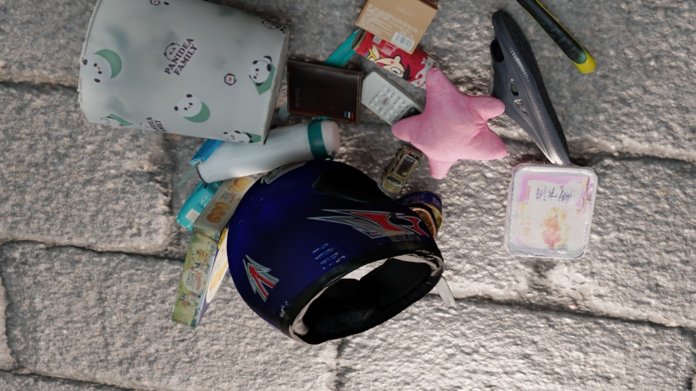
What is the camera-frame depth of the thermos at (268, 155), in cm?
115.8
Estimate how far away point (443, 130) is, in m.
1.087
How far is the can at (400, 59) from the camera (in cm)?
111.0
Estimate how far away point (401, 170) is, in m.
1.194
